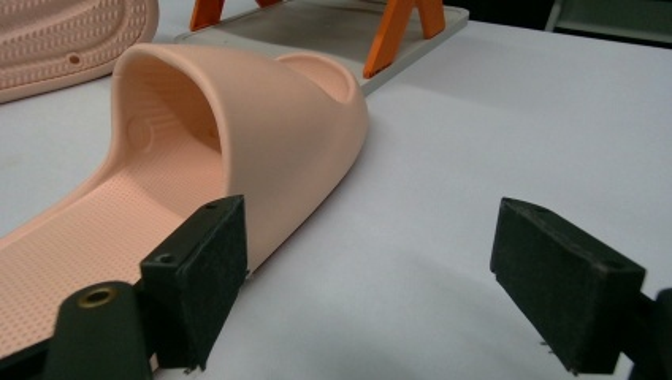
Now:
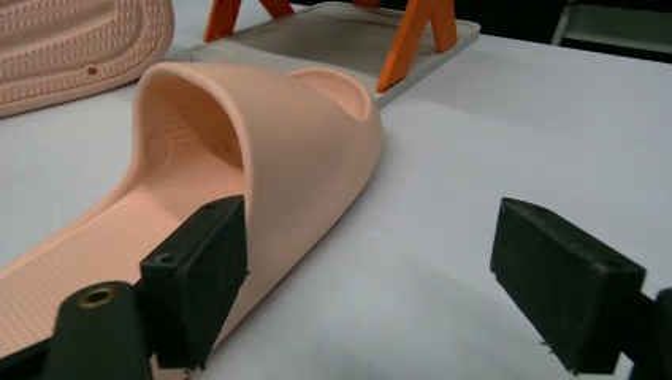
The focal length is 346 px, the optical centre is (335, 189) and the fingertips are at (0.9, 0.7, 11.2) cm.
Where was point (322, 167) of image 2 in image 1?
[304, 150]
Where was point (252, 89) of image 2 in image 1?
[233, 72]
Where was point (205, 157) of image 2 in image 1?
[188, 143]
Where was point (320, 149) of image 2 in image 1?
[301, 132]
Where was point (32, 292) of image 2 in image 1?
[11, 277]
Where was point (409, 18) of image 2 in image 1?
[394, 1]
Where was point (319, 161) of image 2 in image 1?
[300, 145]
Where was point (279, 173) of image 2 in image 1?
[259, 156]
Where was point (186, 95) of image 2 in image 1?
[166, 79]
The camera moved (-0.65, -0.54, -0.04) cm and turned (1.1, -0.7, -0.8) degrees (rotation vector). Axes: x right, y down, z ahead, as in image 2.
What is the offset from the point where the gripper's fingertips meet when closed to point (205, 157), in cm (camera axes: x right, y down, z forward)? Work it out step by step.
Match in image 1: (188, 143)
Lens distortion: small
Without the rotation = (188, 143) rotated by (-1.1, 0.7, 0.8) degrees = (194, 148)
Shift in x = 194 - 205 = -11 px
Pixels from centre = 194 - 335 = -141 px
Depth = (focal length * move right - pixels from centre * move ahead) / shift = (346 * (-0.65) - (-141) * (-0.04)) / (-11) = (-224.9 - 5.64) / (-11) = -230.54 / (-11) = 21.0 cm
Right of the camera = (x - centre x) * depth / focal length = (205 - 335) * 21.0 / 346 = -7.9 cm
Down from the camera = (y - centre y) * depth / focal length = (157 - 189) * 21.0 / 346 = -1.9 cm
From the fingertips = (right, down, depth) - fingertips = (-7.9, -1.9, 21.0) - (0.9, 0.7, 11.2) = (-8.8, -2.6, 9.8) cm
Between the fingers? no
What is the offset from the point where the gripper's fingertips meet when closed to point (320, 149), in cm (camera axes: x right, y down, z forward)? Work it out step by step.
Match in image 1: (301, 132)
Lens distortion: small
Without the rotation = (301, 132) rotated by (-1.1, 0.7, 0.8) degrees = (306, 138)
Shift in x = 306 - 320 = -14 px
Pixels from centre = 306 - 335 = -29 px
Depth = (focal length * move right - pixels from centre * move ahead) / shift = (346 * (-0.65) - (-29) * (-0.04)) / (-14) = (-224.9 - 1.16) / (-14) = -226.06 / (-14) = 16.1 cm
Right of the camera = (x - centre x) * depth / focal length = (320 - 335) * 16.1 / 346 = -0.7 cm
Down from the camera = (y - centre y) * depth / focal length = (149 - 189) * 16.1 / 346 = -1.9 cm
From the fingertips = (right, down, depth) - fingertips = (-0.7, -1.9, 16.1) - (0.9, 0.7, 11.2) = (-1.6, -2.6, 4.9) cm
Between the fingers? no
